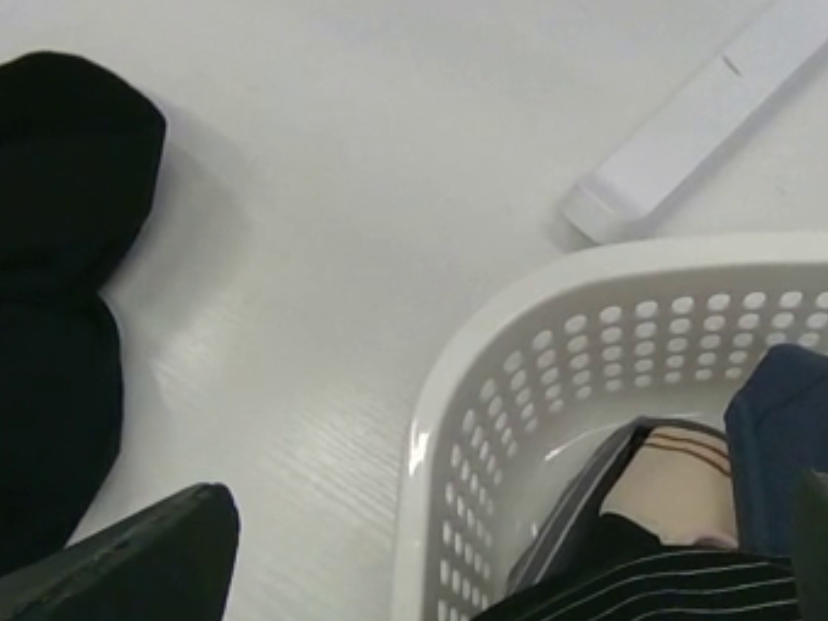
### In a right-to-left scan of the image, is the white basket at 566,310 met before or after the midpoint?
before

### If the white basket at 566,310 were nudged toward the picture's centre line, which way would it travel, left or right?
left

